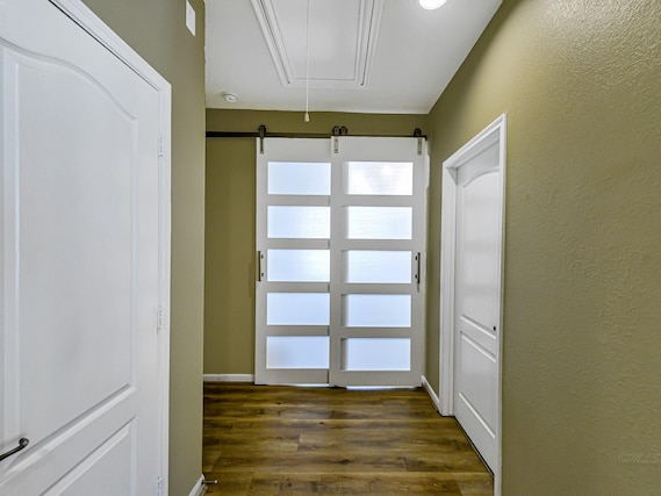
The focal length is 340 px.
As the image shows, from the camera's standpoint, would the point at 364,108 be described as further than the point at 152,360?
Yes

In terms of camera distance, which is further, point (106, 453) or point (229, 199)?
point (229, 199)

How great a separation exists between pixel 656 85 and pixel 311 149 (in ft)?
8.57

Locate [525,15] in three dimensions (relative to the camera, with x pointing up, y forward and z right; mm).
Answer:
(1032, 1486, 868)

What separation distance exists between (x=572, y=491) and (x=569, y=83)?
1.45m

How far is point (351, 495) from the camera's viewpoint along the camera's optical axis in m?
1.83

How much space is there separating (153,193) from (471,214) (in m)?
1.94

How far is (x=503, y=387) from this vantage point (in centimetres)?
168

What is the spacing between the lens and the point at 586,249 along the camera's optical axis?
3.67 feet

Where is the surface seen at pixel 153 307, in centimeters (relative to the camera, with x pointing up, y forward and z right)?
(-23, 137, -69)

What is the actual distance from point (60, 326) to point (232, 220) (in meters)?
2.40

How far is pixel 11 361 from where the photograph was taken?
793 mm

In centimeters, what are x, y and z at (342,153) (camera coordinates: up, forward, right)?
(87, 317, 11)

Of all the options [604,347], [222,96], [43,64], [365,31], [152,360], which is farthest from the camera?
[222,96]

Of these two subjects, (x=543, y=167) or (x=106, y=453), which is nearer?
(x=106, y=453)

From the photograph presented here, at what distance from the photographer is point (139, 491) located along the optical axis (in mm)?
1285

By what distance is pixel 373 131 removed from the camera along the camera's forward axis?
320 cm

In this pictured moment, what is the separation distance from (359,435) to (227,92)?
2846 millimetres

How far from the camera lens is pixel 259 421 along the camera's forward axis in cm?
261

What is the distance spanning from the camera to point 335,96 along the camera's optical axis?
2899 millimetres

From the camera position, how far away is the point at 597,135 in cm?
106

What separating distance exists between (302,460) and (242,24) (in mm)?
2614

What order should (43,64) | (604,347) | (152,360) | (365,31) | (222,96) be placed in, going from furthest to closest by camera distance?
(222,96)
(365,31)
(152,360)
(604,347)
(43,64)
